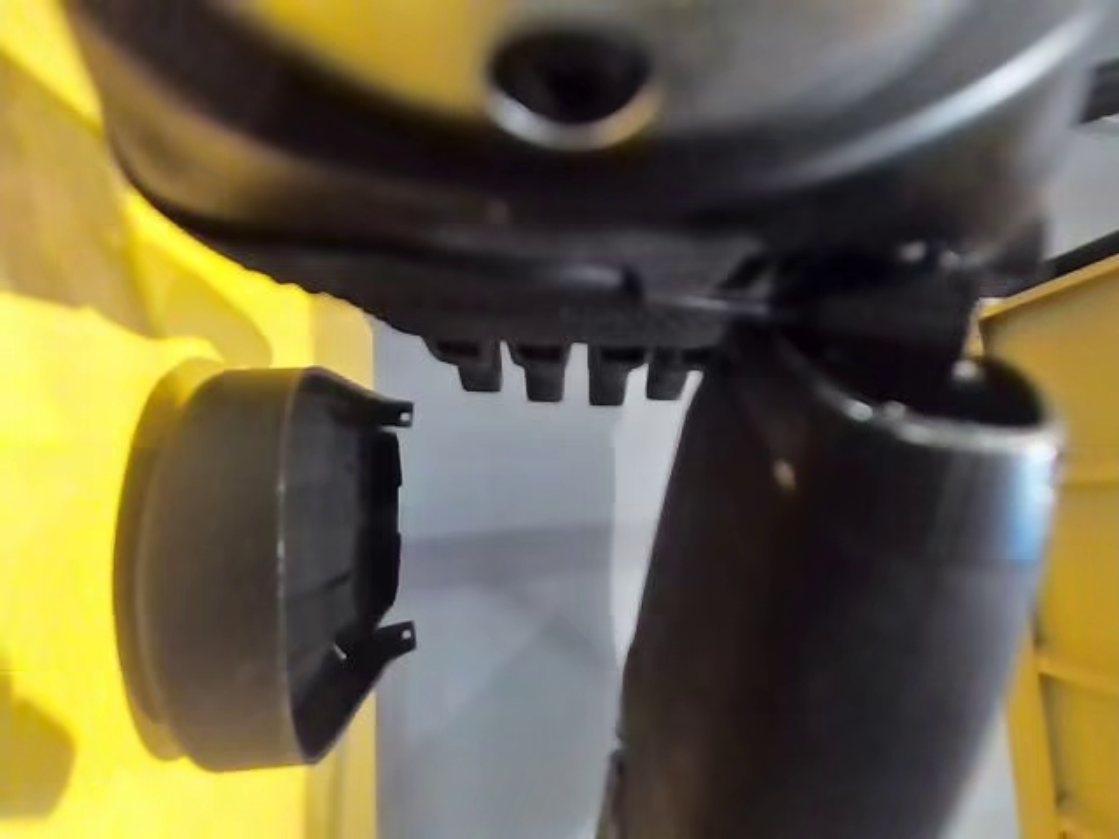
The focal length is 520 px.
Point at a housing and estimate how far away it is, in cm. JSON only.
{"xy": [263, 568], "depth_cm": 14.5}
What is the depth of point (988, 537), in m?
0.044
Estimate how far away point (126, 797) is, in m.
0.132
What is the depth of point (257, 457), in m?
0.155
